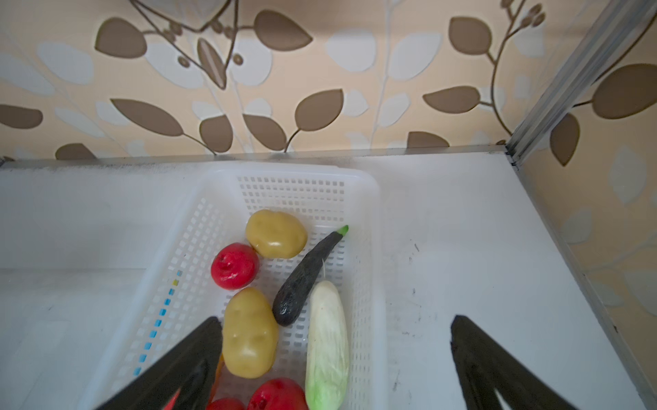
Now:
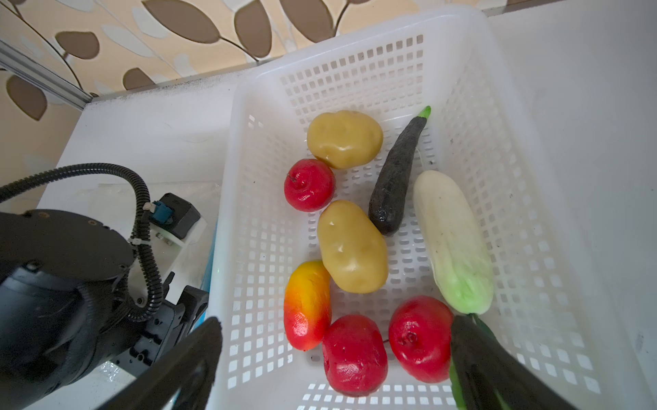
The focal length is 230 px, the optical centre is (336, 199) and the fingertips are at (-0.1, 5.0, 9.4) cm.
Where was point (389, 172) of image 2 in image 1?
[298, 273]
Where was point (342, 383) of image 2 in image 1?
out of view
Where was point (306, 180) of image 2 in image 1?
[232, 263]
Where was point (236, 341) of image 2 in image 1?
out of view
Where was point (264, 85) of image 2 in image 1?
[221, 178]
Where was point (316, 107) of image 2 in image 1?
[262, 201]
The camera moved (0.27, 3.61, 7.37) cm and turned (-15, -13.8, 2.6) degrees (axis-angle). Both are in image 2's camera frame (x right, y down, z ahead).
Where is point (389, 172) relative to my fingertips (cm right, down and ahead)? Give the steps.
In image 1: (298, 273)
Lens distortion: small, but non-square pixels can throw off triangulation
Depth by eye ≈ 25.4 cm
Right of the camera ≈ 5.8 cm
Down from the camera ≈ -2.8 cm
Offset = (right, down, depth) − fingertips = (5.8, -2.8, 25.4) − (-0.1, 5.0, 9.4) = (5.9, -7.8, 16.0) cm
If I closed now, would that point be between the fingertips? no
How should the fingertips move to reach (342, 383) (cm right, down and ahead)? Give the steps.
In image 1: out of view, so can't triangulate
Depth by eye ≈ 18.6 cm
Right of the camera ≈ 0.4 cm
Down from the camera ≈ 14.0 cm
Offset = (right, down, depth) − fingertips = (0.4, 14.0, 18.6) − (-0.1, 5.0, 9.4) = (0.5, 9.0, 9.2) cm
If I closed now, would that point be between the fingertips? no
